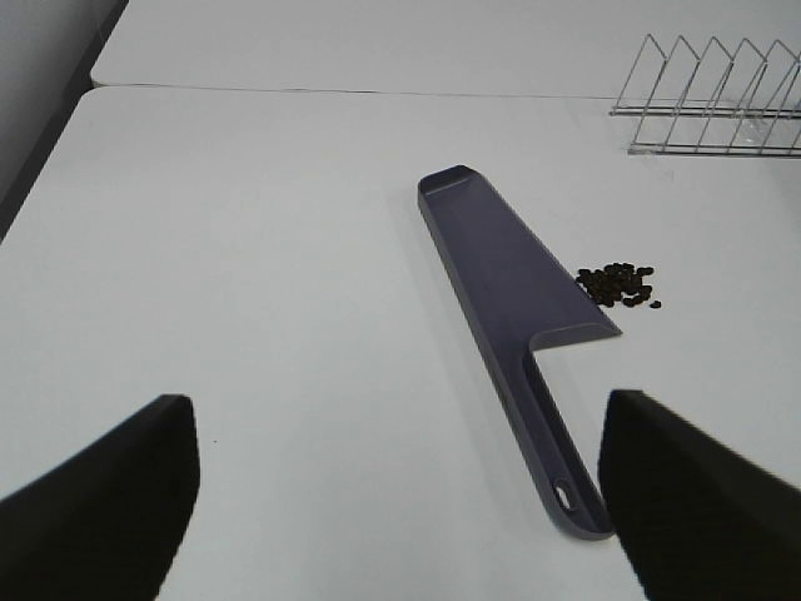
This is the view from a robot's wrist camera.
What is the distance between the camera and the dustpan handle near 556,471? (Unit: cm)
The dustpan handle near 556,471 appears at a camera distance of 38.0 centimetres.
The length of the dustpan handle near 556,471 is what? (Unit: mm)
Lengthwise, the dustpan handle near 556,471 comes in at around 115 millimetres.
